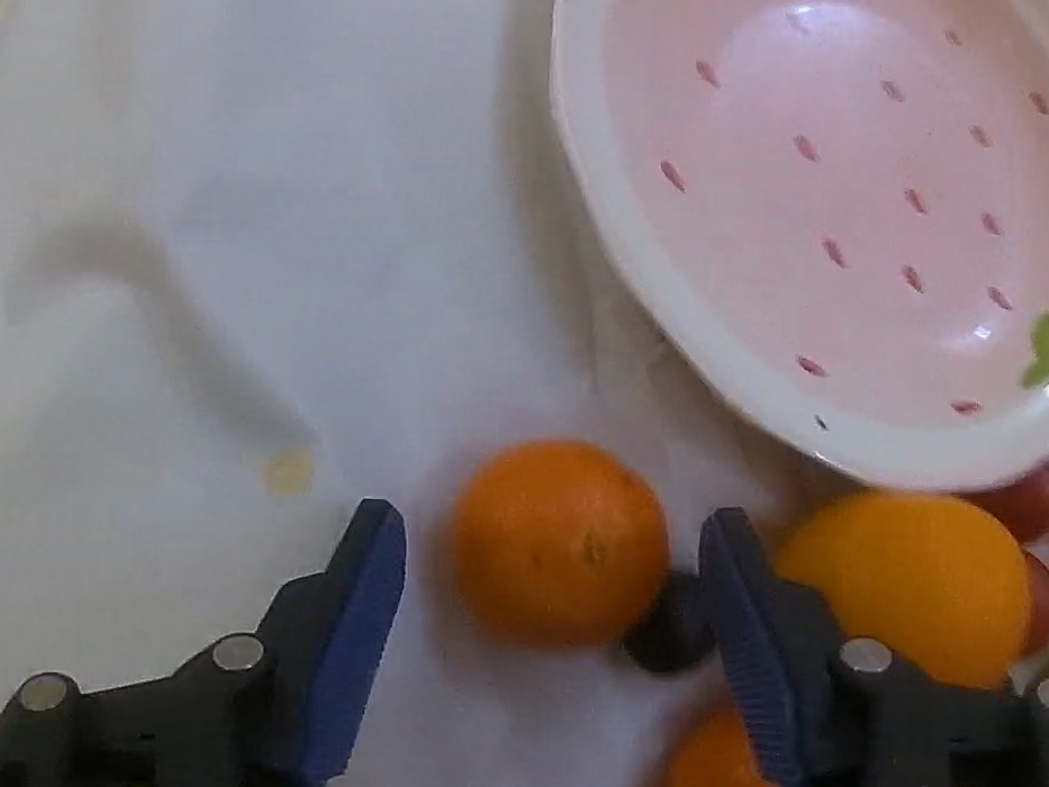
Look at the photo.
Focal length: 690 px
Could you tell me the width of the orange near 560,539? [mm] No need to be exact.
Answer:
41 millimetres
Which is nearer to the camera, would you say: the orange near 560,539 or the pink dotted plate near 841,138?
Answer:
the orange
